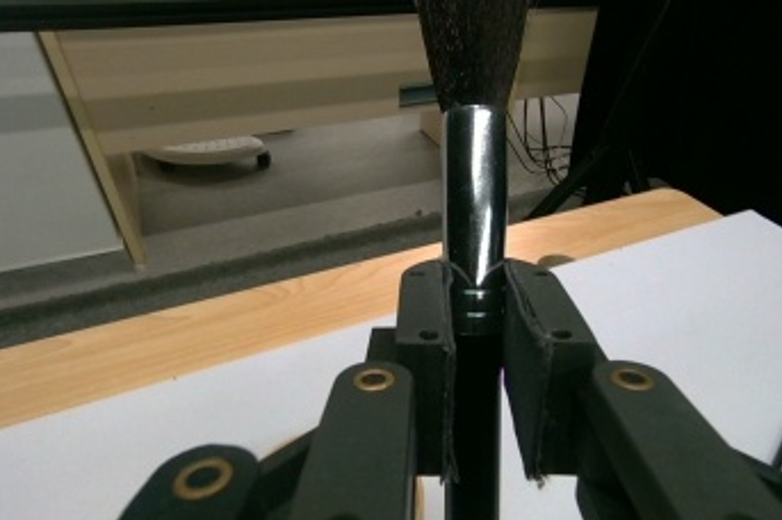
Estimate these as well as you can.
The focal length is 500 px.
Query: Let me know the length of the silver ferrule at pixel (475, 160). In centimetres, please.
Result: Somewhere around 4.0 centimetres.
Query: Any idea how wide the silver ferrule at pixel (475, 160) is? In centimetres, please.
Result: Around 1.1 centimetres across.
Query: Give me the range from the camera to the silver ferrule at pixel (475, 160). In centimetres, please.
Result: Close to 8.7 centimetres.
